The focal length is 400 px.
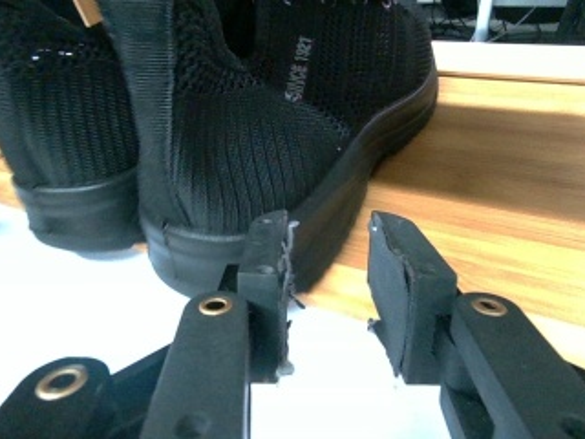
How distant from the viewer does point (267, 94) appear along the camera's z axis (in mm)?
156

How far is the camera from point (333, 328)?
16.7cm

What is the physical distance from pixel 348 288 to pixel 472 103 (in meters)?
0.166

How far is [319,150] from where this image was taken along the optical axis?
0.165 m

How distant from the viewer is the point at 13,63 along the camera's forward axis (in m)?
0.161

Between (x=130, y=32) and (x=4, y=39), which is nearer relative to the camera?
(x=130, y=32)

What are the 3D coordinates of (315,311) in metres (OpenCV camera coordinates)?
(0.010, 0.040, 0.174)

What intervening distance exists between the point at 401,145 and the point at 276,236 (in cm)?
17.2

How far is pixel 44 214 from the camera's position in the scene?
0.620 ft

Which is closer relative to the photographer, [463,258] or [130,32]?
[130,32]

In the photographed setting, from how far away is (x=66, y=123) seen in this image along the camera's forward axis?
0.581ft

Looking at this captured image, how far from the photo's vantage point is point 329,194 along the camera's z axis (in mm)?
166

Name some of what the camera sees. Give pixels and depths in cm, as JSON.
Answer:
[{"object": "shoes", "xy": [381, 85], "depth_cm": 20.0}]

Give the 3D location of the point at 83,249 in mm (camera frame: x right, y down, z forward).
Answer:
(-106, 15, 201)

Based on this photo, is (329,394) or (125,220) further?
(125,220)

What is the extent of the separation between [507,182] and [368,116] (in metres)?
0.081

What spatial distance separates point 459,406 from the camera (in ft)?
0.219

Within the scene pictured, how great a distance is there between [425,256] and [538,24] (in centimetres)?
179.1
